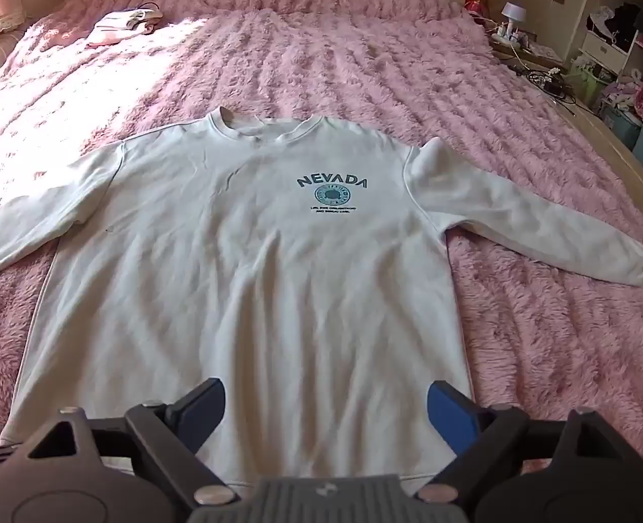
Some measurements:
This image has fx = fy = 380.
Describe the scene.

A pale sweatshirt with a small printed logo lies on a fluffy pink bed cover, with a dark two-fingered gripper in the foreground. A small folded stack of fabric sits near the far left of the bed. A white lamp and some clutter are visible in the background at the right.

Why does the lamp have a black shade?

It doesn't; the shade is white.

What's the z-distance of the white sweatshirt at pixel 251,279 from the camera, in meters? No need to be exact.

About 0.41 meters.

Which has the lower depth value, the point at 194,10 or the point at 175,163?

The point at 175,163, I think.

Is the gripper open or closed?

Open.

Which is further off, the pink fleece blanket at pixel 560,318 or the small folded pink cloth at pixel 125,23?

I'd go with the small folded pink cloth.

